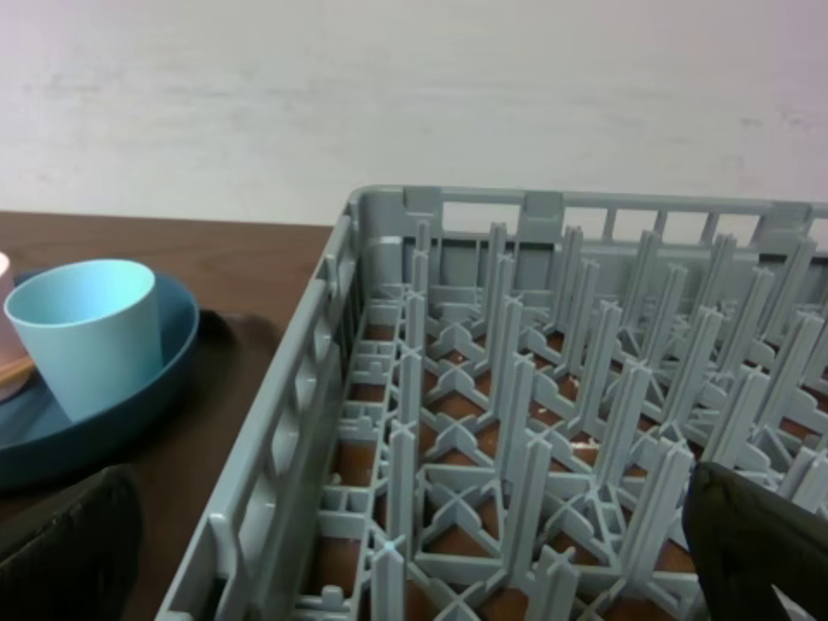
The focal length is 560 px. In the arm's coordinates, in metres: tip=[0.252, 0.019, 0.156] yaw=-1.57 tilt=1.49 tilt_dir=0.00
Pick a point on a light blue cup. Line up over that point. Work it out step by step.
Light blue cup: at (81, 345)
Where the gripper would land: below the image
Offset right in the image ≈ -0.166 m
Offset up in the image ≈ 0.174 m
Image right, in the arm's axes = (cos(yaw), sin(yaw)) = (cos(-1.57), sin(-1.57)) = (0.001, -1.000)
Image up, in the arm's axes = (-sin(yaw), cos(yaw)) = (1.000, 0.001)
Move = offset right × image right + offset up × image up = -0.166 × (0.001, -1.000) + 0.174 × (1.000, 0.001) = (0.174, 0.166) m
New position = tip + move = (0.252, 0.019) + (0.174, 0.166) = (0.426, 0.185) m
Length of the move = √(0.174² + 0.166²) = 0.240 m
Lined up before moving (within 0.02 m)? 0.240 ≥ 0.02, so no
